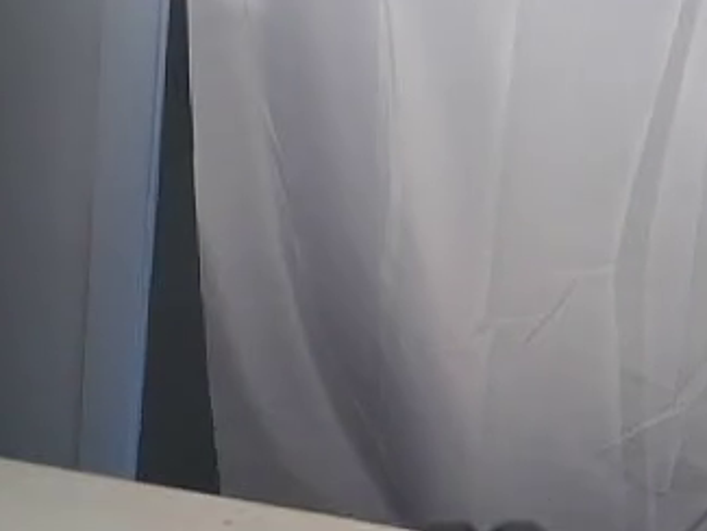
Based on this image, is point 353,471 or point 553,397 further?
point 353,471

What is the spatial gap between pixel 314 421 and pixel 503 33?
15.91 inches

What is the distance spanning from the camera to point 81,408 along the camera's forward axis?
111.5 centimetres

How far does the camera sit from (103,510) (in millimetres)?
695

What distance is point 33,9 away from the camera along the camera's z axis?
1004 mm

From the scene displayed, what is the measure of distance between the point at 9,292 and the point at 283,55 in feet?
1.345

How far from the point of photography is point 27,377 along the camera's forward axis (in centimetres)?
112.2

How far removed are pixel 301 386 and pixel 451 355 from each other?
18.2 centimetres

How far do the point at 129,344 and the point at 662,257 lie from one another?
0.544m

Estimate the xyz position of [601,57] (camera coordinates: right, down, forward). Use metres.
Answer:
(0.177, -0.149, 0.758)

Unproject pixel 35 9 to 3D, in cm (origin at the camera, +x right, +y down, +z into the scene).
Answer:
(-27.7, -22.5, 100.4)

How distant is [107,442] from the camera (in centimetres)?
111.6

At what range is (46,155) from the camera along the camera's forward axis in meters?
1.046

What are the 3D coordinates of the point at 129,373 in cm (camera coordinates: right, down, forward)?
(-21.8, 10.7, 108.5)

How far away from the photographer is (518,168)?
0.793 m

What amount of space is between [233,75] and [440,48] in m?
0.195

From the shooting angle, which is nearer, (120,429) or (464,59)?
(464,59)

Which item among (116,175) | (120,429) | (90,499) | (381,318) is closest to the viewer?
(90,499)

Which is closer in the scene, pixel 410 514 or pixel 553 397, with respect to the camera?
pixel 553 397

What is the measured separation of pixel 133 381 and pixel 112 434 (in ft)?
0.219

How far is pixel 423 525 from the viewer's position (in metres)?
0.952

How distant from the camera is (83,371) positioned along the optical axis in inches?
43.44

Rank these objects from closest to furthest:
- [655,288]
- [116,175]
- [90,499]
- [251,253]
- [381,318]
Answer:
1. [90,499]
2. [655,288]
3. [381,318]
4. [251,253]
5. [116,175]
